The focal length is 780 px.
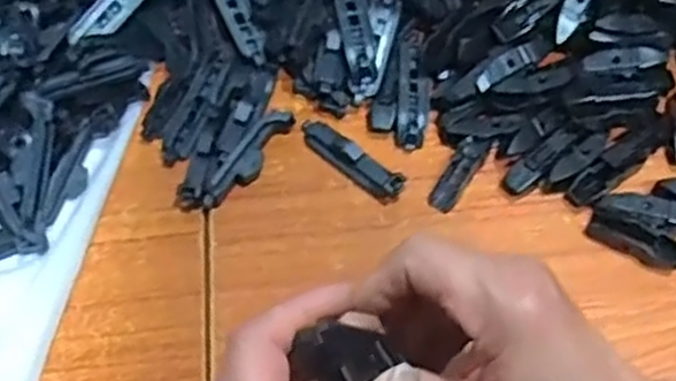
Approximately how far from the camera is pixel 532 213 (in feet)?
1.466

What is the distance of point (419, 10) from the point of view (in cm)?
49.1

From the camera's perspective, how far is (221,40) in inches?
19.27

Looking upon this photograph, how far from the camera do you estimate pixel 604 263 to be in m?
0.431

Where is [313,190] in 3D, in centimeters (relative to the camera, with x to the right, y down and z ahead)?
(-1.4, 0.1, 46.4)

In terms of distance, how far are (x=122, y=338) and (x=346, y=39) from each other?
0.711 feet

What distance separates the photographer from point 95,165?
480 mm

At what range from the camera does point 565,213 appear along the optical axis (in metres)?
0.446

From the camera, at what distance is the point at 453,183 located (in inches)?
17.82

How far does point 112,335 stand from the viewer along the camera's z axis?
0.426m

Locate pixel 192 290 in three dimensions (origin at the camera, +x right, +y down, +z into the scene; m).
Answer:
(-0.081, 0.057, 0.434)

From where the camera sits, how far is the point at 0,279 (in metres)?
0.442

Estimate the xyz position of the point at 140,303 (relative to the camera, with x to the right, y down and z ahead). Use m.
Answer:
(-0.109, 0.063, 0.433)

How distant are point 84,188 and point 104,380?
0.118 metres

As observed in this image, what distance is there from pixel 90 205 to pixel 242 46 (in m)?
0.131

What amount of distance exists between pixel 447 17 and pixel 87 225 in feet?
0.815
